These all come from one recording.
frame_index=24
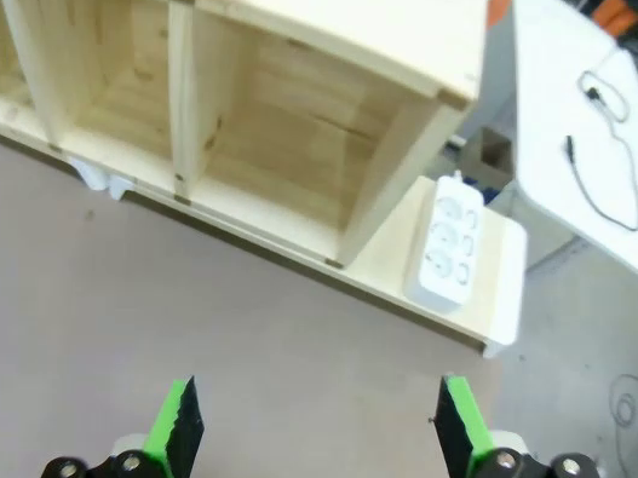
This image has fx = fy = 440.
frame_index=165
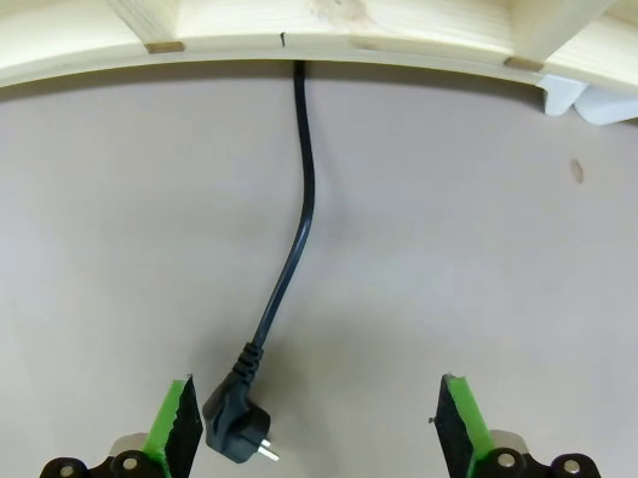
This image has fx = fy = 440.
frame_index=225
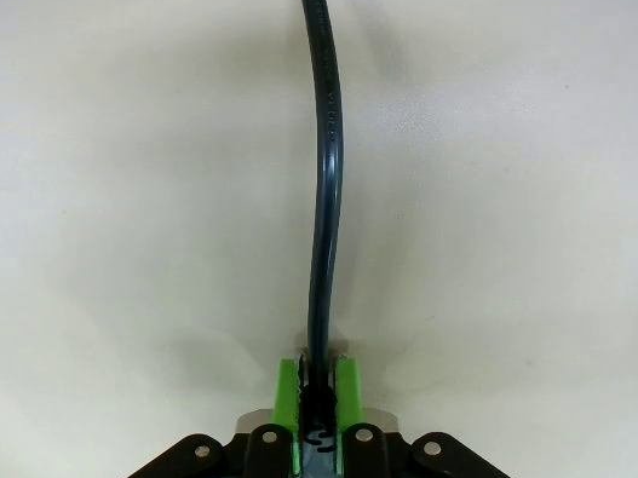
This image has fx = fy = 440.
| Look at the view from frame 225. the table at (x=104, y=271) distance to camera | 5.9 in |
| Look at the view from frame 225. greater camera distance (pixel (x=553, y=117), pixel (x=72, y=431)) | pixel (x=72, y=431) |
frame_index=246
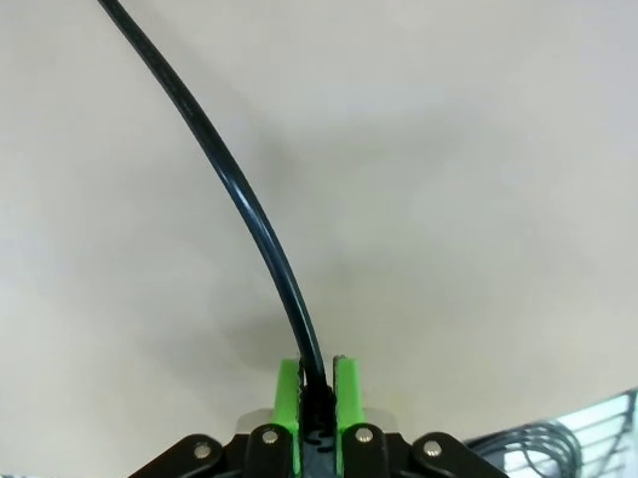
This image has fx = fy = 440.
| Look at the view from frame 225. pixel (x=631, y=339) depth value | 5.7 in |
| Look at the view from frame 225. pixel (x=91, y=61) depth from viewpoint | 4.9 in |
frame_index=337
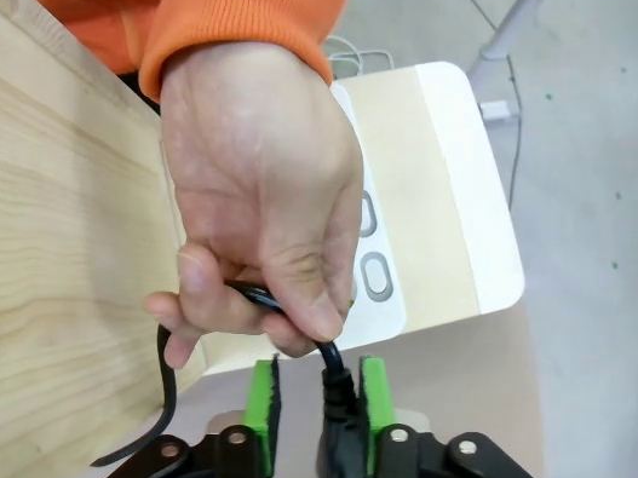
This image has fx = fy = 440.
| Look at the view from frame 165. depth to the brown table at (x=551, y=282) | 10.1 in |
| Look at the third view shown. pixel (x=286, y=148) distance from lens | 5.1 in |
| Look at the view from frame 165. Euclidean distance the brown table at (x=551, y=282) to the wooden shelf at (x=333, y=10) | 8.2 in |
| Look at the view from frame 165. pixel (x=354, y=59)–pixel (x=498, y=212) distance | 5.0 in |
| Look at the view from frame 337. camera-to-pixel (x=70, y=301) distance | 6.2 in |
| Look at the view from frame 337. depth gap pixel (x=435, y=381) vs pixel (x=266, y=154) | 8.6 in |
